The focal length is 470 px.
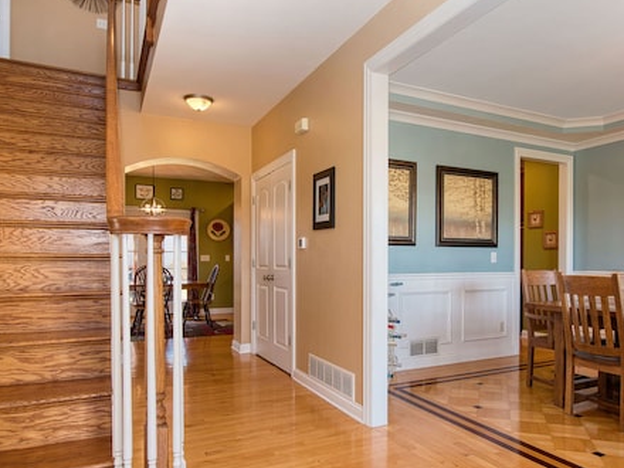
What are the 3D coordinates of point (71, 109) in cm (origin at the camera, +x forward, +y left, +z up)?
(409, 195, 101)

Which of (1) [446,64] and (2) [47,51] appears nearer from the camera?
(1) [446,64]

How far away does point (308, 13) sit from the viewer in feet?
9.75

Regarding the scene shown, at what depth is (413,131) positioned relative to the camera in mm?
4577

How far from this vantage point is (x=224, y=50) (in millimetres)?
3520

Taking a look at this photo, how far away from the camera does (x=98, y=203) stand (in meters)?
3.11

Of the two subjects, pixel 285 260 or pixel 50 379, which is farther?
pixel 285 260

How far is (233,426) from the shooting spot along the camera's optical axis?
2952 millimetres

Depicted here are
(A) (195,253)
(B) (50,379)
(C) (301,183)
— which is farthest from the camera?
(A) (195,253)

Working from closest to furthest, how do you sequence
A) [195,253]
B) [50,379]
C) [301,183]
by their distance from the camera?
[50,379] → [301,183] → [195,253]

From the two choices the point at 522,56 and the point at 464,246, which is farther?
the point at 464,246

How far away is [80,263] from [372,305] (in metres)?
1.68

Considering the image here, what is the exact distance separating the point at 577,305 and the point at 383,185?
1.52m

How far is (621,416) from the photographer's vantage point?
2.69 meters

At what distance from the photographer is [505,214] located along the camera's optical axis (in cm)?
498

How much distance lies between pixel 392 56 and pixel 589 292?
191cm

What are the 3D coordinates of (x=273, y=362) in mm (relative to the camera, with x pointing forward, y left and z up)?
(4649, 377, -1280)

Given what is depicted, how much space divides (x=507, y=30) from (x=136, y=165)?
3650 millimetres

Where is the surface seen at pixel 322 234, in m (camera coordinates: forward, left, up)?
(3.66, -0.09, -0.01)

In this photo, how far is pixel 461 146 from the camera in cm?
478

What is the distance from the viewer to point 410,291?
446cm

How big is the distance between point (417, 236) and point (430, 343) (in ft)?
3.52

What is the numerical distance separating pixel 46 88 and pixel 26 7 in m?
1.79
